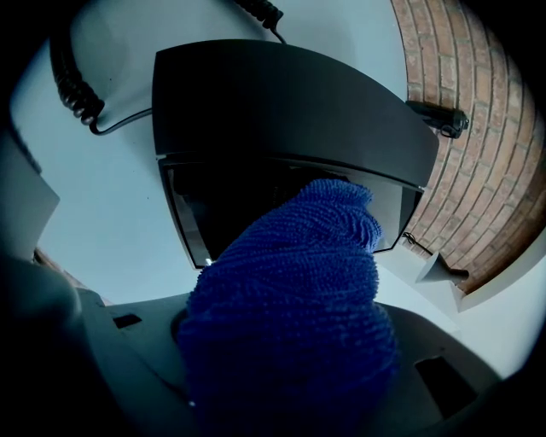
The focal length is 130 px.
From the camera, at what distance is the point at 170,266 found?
97 mm

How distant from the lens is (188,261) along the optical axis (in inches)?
4.15

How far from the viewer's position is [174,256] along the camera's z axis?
0.313ft

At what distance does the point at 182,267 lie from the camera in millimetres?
105

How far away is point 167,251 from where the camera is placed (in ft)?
0.295

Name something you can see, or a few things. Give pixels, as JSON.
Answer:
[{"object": "bunched blue cloth", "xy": [290, 317]}]

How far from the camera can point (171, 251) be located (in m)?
0.092
